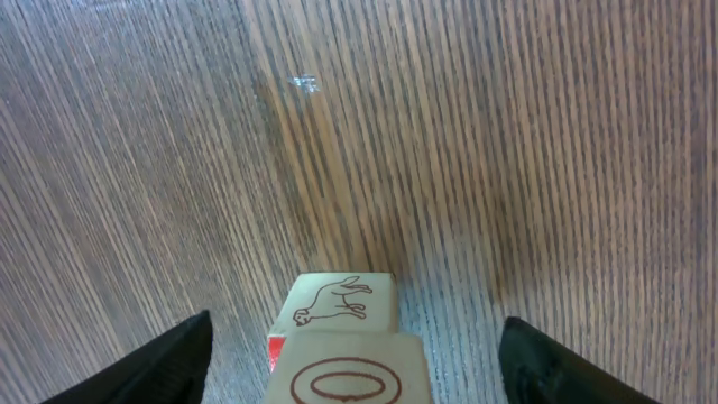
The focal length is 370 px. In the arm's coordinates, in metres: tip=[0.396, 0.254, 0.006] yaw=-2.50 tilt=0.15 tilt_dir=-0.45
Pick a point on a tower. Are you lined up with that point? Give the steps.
Tower: pixel (344, 359)
Where the gripper would land: (359, 298)
Error right in the image ≈ 0.000 m
Error up in the image ≈ 0.010 m (measured parallel to the ground, though from here the point appears below the landing spot)
Image right, in the arm's axes = (cos(yaw), sin(yaw)) = (cos(-2.50), sin(-2.50)) = (-0.801, -0.598)
Image up, in the arm's axes = (-sin(yaw), cos(yaw)) = (0.598, -0.801)
Move = error right · image right + error up · image up = 0.000 · (-0.801, -0.598) + 0.010 · (0.598, -0.801) = (0.006, -0.008) m
Goal = tip + move = (0.396, 0.254) + (0.006, -0.008) = (0.402, 0.246) m
Length of the move = √(0.006² + (-0.008)²) = 0.010 m
Lined up (within 0.02 m)? 0.010 < 0.02, so yes
